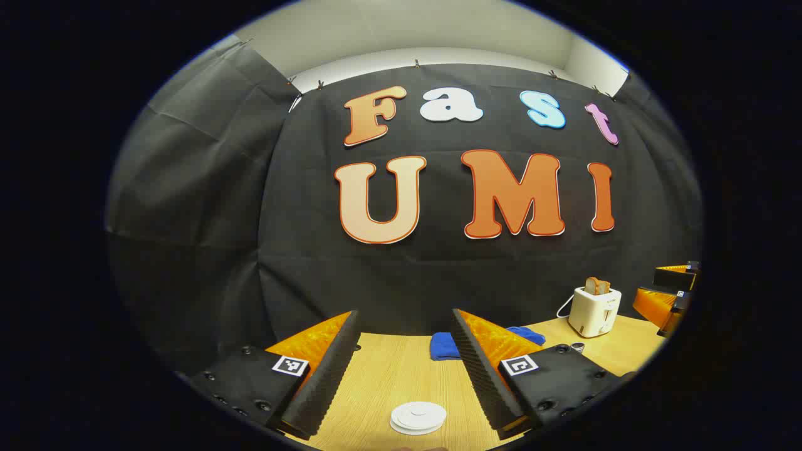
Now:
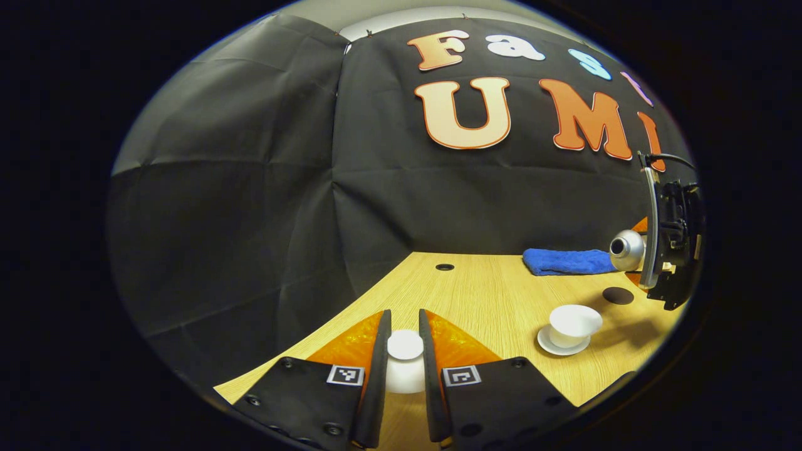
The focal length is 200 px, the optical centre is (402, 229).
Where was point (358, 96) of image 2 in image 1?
[286, 175]
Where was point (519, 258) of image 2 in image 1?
[428, 340]
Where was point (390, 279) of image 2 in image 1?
hidden
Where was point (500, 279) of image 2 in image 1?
[397, 362]
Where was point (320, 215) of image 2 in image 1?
[247, 292]
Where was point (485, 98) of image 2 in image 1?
[398, 184]
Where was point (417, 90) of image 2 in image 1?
[337, 172]
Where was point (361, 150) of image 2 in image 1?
[283, 234]
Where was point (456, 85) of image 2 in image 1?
[372, 168]
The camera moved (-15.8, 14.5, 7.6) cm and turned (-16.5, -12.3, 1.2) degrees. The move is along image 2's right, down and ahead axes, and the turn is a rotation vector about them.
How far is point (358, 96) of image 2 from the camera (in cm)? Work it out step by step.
Same point in image 1: (286, 175)
Lens distortion: too large to triangulate
Depth: about 60.1 cm
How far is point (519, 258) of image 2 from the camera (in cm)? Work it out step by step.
Same point in image 1: (428, 340)
Lens distortion: too large to triangulate
Depth: about 59.8 cm
